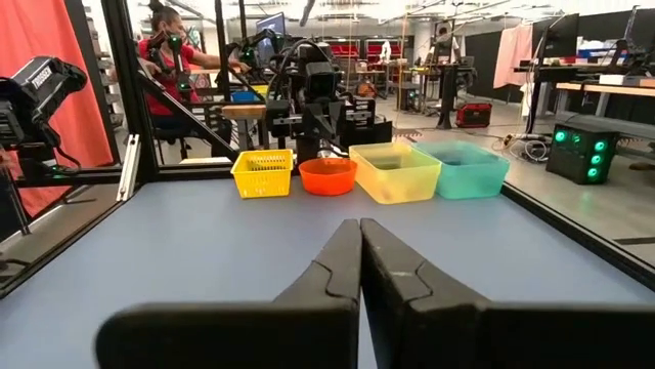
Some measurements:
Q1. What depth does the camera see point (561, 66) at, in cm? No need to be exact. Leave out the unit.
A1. 328

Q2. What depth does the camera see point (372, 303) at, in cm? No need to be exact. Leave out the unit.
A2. 9

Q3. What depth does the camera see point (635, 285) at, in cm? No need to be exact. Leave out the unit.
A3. 36

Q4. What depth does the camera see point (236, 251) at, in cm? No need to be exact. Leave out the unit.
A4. 45

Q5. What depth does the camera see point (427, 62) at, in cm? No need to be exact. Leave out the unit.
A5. 438

